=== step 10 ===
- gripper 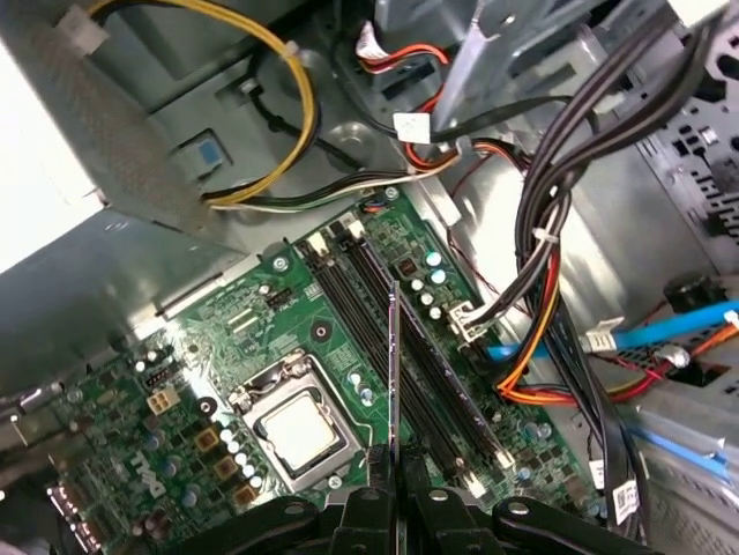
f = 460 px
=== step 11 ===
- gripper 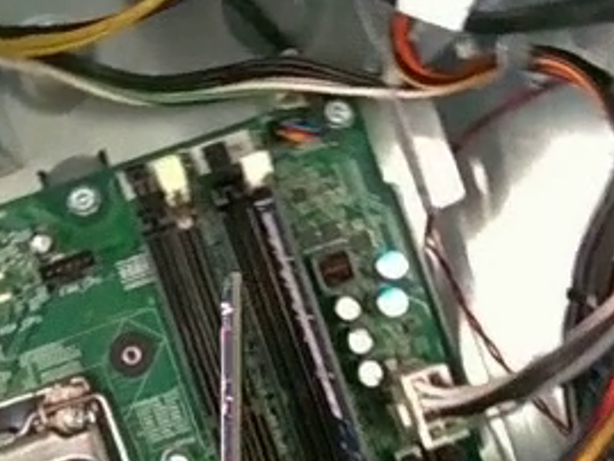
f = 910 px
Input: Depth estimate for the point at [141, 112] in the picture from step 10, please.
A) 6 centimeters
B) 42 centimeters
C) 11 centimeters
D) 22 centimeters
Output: D
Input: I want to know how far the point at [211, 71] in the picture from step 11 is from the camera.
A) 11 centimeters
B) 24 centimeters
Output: B
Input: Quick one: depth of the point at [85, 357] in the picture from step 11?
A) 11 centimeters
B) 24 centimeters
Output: B
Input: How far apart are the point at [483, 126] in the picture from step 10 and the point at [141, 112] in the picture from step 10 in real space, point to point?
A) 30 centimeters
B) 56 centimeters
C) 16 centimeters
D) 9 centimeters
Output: C
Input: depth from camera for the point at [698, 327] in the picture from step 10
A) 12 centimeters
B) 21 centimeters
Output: B
